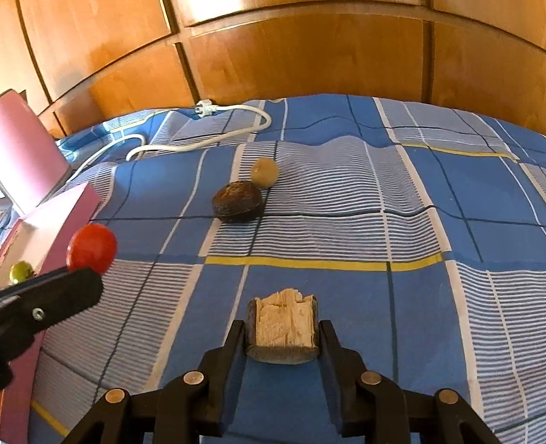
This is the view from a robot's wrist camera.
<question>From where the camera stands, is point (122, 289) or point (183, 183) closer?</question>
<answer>point (122, 289)</answer>
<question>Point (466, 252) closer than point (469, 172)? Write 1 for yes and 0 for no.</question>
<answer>1</answer>
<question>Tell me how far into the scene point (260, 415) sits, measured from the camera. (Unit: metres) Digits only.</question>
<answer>0.101</answer>
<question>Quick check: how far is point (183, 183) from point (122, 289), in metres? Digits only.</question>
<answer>0.125</answer>
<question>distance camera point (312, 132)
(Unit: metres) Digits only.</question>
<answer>0.290</answer>
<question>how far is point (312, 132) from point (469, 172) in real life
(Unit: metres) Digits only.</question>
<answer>0.177</answer>
